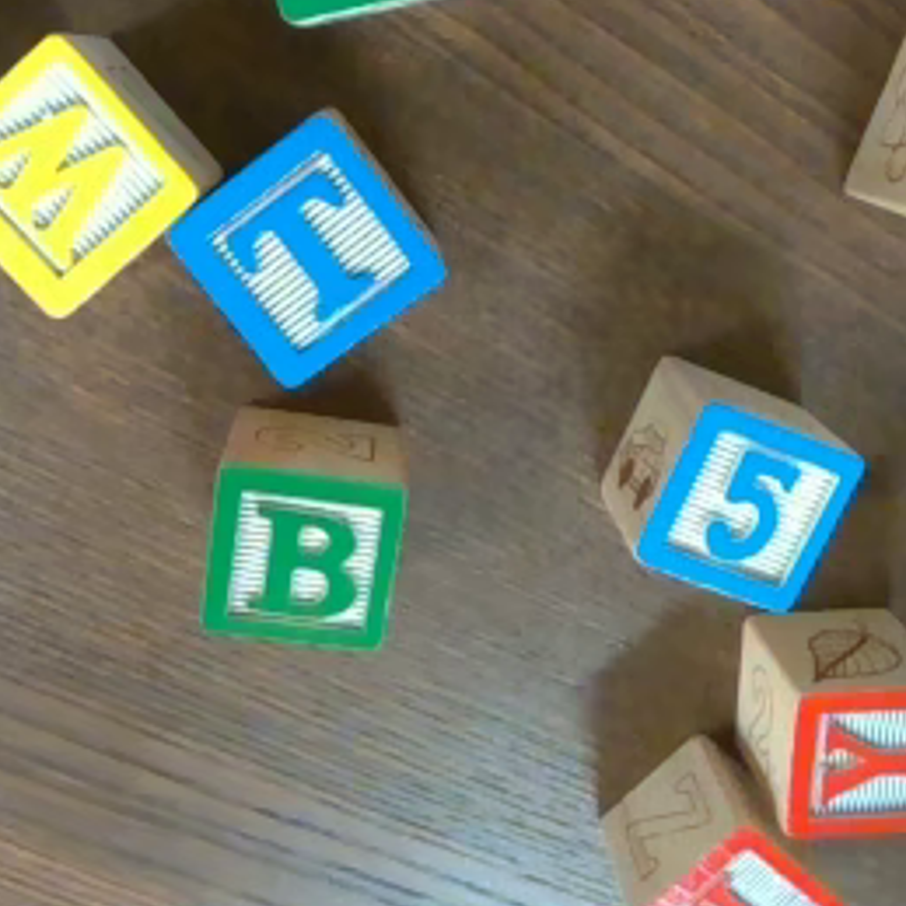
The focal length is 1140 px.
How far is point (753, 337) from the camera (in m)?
0.209
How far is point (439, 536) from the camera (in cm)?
21.7
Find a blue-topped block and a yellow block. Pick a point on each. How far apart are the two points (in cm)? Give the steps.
Blue-topped block: at (306, 250), depth ~ 16.9 cm
Yellow block: at (57, 180), depth ~ 16.3 cm
Offset in the image plane ~ 3.6 cm
Depth offset = 16.9 - 16.3 = 0.6 cm
Distance = sqrt(offset in the image plane**2 + depth offset**2) = sqrt(3.6**2 + 0.6**2) = 3.6 cm
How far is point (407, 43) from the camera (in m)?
0.190
